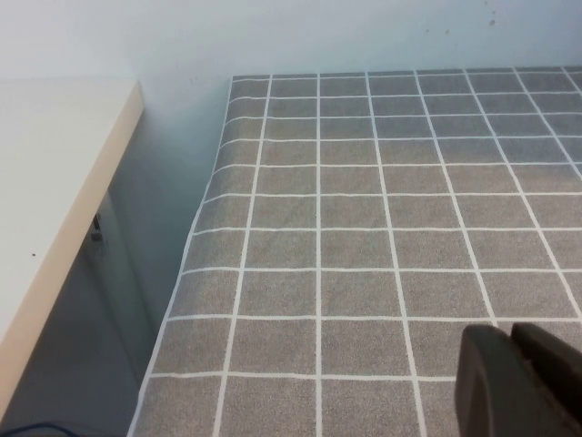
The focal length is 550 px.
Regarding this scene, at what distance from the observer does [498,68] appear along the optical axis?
22.74 inches

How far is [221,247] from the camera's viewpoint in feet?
1.265

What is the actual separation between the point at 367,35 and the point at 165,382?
16.27 inches

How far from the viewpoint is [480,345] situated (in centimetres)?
9.9

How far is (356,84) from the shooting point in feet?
1.871

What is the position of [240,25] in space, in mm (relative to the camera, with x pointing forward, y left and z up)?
(564, 48, 204)

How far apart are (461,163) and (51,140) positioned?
1.225ft

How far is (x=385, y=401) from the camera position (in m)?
0.284

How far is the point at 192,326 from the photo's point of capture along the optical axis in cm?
33.1

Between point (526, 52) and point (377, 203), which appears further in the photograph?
point (526, 52)

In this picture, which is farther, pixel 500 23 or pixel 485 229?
pixel 500 23

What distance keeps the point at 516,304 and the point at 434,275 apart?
5.0 cm

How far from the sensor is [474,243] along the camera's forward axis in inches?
14.69

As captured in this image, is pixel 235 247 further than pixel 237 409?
Yes

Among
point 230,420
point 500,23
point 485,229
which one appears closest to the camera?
point 230,420

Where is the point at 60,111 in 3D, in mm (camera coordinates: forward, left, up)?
(567, 233, 117)

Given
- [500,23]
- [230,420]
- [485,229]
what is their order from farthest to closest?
[500,23] → [485,229] → [230,420]

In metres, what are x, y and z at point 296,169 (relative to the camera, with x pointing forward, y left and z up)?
(0.456, -0.008, 0.047)

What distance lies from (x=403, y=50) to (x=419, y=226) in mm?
260

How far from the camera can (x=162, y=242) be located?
75.8 cm

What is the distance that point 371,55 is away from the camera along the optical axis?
578 millimetres

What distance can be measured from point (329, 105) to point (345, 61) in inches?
2.87

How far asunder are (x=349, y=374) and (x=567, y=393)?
0.219 metres
